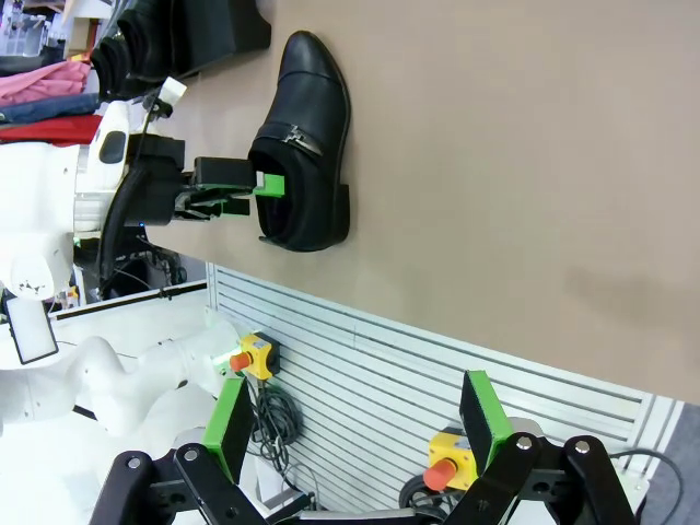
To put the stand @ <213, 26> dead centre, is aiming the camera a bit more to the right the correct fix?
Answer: no
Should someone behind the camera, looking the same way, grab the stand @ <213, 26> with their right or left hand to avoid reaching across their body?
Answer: left
